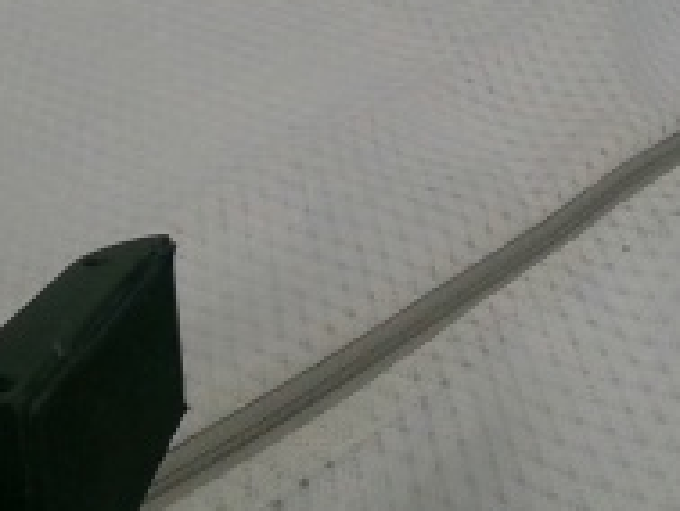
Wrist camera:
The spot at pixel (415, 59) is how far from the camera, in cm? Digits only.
25.2
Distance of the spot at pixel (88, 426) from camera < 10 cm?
Yes
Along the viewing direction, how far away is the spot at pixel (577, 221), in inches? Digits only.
8.1
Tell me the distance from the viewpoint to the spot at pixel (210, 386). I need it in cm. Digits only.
18.2
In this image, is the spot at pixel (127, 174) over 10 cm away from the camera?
Yes
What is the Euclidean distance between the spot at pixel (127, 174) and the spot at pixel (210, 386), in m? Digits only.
0.076
